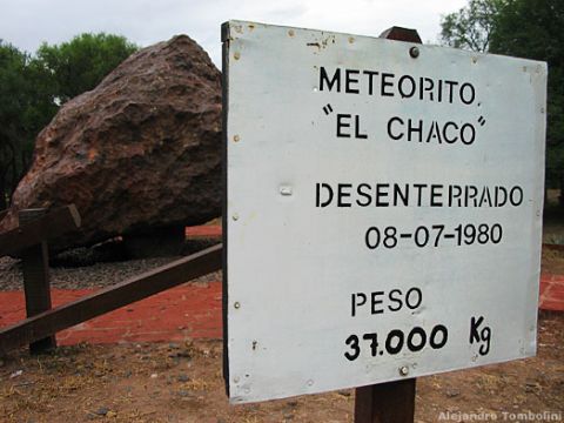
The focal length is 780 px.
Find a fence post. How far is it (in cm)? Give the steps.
Location: (37, 280)
Edges: (31, 209), (42, 351)
Size in the image = sqrt((42 - 31)**2 + (351 - 209)**2) = 142 px
Actual size ~ 72.0 cm
Distance = focal length * actual size / size in the image = 780 * 72.0 / 142 = 395.5 cm
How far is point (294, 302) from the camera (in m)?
2.32
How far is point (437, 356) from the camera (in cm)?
245.8
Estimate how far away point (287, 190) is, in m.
2.31
